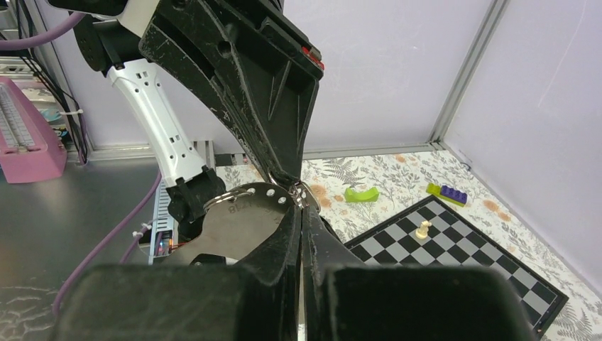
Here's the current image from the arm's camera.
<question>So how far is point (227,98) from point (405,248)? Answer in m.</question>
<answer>They're about 0.534 m apart.</answer>
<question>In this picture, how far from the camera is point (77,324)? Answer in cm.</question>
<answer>Its depth is about 3.1 cm.</answer>
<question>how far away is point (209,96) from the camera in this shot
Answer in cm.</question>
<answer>About 17.6 cm from the camera.</answer>
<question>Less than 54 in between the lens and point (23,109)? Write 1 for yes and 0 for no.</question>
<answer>1</answer>
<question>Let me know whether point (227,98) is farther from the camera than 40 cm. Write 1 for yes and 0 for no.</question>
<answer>0</answer>
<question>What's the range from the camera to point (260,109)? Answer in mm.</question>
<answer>It's roughly 172 mm from the lens.</answer>
